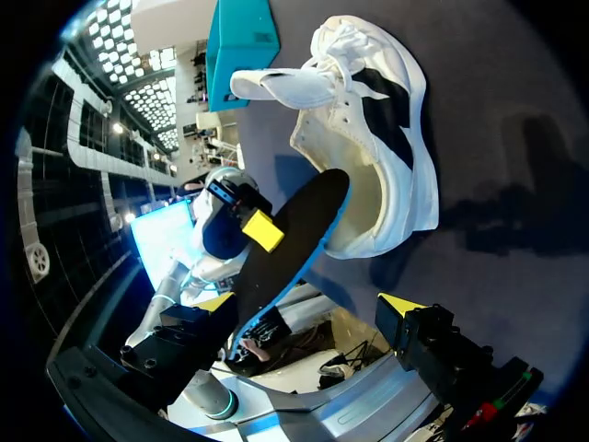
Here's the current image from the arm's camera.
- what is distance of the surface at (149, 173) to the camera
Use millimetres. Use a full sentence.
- From where the picture was taken, the surface at (149, 173) is about 4879 mm away.
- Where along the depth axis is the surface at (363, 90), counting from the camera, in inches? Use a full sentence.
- The distance between the lens and the surface at (363, 90) is 4.9 in.
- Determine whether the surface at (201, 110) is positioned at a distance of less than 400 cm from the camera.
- no
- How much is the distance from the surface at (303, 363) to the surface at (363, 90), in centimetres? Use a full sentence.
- The distance of the surface at (303, 363) from the surface at (363, 90) is about 329.2 cm.
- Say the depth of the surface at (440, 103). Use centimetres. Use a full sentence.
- The camera sees the surface at (440, 103) at a depth of 12.8 cm.
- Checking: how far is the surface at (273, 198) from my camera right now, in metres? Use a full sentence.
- The surface at (273, 198) sits 0.628 m from the camera.
